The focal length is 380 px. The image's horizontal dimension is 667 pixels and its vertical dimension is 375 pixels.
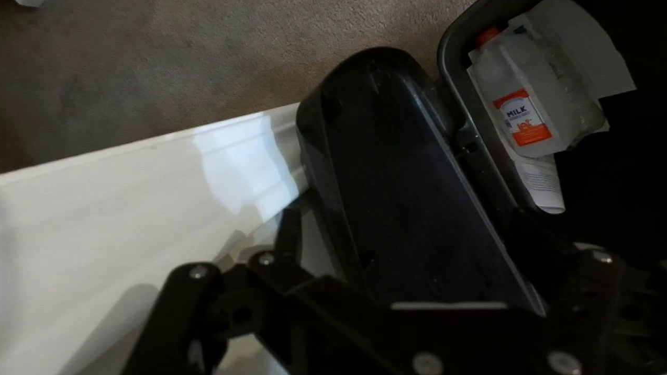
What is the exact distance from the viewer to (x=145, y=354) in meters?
0.079

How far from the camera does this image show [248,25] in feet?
3.519

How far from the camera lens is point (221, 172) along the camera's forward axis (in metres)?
0.191

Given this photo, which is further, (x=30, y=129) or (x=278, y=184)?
(x=30, y=129)

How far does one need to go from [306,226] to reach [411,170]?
17.8cm

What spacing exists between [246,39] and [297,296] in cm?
111.4

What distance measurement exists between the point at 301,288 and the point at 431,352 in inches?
1.38

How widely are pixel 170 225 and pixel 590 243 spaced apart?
62.5 cm

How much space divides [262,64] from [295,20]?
15.4 cm

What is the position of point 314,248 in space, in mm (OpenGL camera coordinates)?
(-11, -36, -230)

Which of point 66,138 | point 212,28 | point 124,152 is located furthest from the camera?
point 66,138

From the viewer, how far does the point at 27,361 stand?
0.098 m

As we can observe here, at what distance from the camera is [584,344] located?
74 millimetres

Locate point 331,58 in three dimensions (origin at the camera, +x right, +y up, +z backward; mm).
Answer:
(-5, 348, -1034)

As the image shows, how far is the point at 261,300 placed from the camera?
0.113 meters

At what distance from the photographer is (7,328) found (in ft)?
0.322

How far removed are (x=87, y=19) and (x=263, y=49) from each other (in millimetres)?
611

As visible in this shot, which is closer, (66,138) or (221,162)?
(221,162)

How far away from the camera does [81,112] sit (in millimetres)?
1317

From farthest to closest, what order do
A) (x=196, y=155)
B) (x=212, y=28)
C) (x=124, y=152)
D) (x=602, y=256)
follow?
(x=212, y=28) → (x=196, y=155) → (x=124, y=152) → (x=602, y=256)

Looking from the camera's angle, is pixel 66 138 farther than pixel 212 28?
Yes

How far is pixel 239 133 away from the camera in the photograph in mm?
222

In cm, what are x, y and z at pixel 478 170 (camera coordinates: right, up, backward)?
(17.0, 2.0, -44.9)
